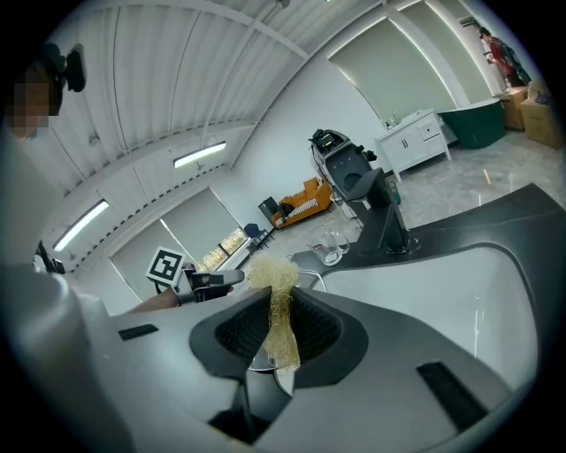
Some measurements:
**Question:** Point 370,266 nearer to the lens than point 395,179? (Y/N)
**Answer:** Y.

**Question:** What's the length of the vector from point 261,129 to point 386,131? Measure in feet. No need to be exact. Write numbers in words.
**Answer:** Nine feet.

**Question:** Camera distance of point 186,244? Measure in feet. No need to be exact. Write numbers in words.
**Answer:** Ten feet.

**Question:** Tell me how far into the scene point 368,261 sits, measured from the camera. Measure in feet. No need to be exact. Write numbers in words.
**Answer:** One foot.

**Question:** Now find how far point 395,179 is from point 370,266. Measure in feet. No need to be exact. Write numbers in words.
**Answer:** Eight feet.

**Question:** Please tell me the depth of point 261,129 as seen from the camera. Measure in feet. No need to be exact. Write numbers in words.
**Answer:** Ten feet.

**Question:** Is the distance from the camera to point 309,101 greater than the distance to point 386,131? (Y/N)
**Answer:** Y.

